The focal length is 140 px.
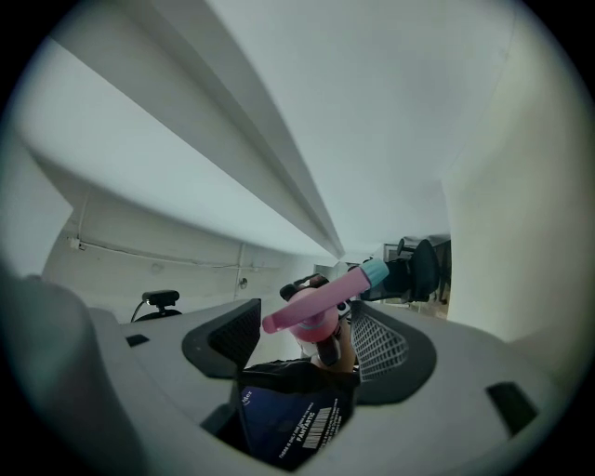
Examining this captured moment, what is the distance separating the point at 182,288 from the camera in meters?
1.663

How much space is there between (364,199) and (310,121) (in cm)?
52.2

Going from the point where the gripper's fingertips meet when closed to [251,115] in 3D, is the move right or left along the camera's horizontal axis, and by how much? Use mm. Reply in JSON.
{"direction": "left", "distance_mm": 147}

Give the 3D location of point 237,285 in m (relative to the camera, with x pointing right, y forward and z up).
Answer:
(-1.307, 2.606, -1.056)

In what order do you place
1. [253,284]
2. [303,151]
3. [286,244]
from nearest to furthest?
[303,151]
[286,244]
[253,284]

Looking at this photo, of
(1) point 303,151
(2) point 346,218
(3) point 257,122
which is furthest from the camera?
(2) point 346,218

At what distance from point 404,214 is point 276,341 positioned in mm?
4358

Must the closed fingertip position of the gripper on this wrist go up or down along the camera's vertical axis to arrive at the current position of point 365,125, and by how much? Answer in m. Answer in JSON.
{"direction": "up", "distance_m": 0.362}

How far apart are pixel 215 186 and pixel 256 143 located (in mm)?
222

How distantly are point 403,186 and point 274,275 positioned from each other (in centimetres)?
388.7

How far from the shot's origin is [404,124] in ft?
0.896

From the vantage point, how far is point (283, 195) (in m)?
0.701

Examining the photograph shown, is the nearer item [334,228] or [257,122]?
[257,122]

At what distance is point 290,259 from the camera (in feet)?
12.795

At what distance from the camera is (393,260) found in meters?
1.465

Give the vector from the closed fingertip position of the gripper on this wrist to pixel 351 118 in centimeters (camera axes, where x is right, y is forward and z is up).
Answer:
(14.5, 20.3, 37.2)

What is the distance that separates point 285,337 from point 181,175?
4.285 metres

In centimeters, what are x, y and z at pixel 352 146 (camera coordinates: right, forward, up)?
(17.0, 40.9, 29.3)

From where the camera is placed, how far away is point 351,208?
87.7 centimetres

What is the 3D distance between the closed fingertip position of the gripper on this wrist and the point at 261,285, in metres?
3.637

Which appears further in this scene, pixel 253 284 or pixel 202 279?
pixel 253 284

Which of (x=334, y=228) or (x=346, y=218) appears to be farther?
(x=334, y=228)

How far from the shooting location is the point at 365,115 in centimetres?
29.0

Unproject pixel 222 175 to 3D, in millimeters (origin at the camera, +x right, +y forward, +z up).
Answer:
(-245, 381, 182)

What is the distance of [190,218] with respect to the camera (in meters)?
1.089

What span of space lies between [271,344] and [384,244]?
4049mm

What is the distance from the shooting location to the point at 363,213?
916 millimetres
